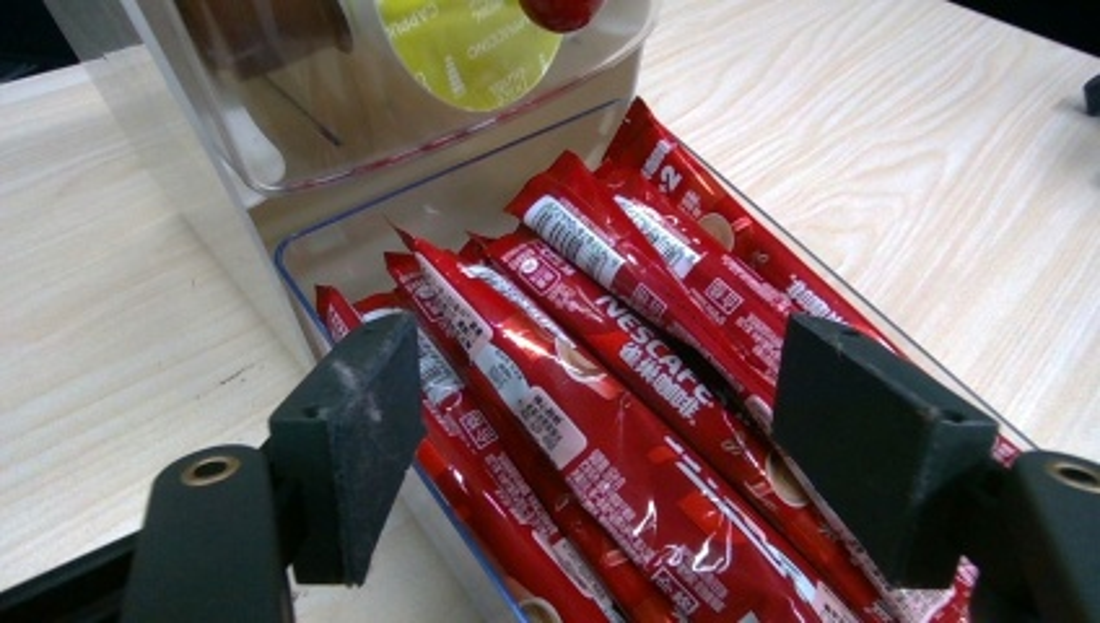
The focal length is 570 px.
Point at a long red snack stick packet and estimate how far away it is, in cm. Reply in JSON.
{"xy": [722, 564], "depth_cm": 10.7}
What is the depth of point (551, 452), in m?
0.118
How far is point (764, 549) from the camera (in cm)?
10.8
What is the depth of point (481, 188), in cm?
16.3
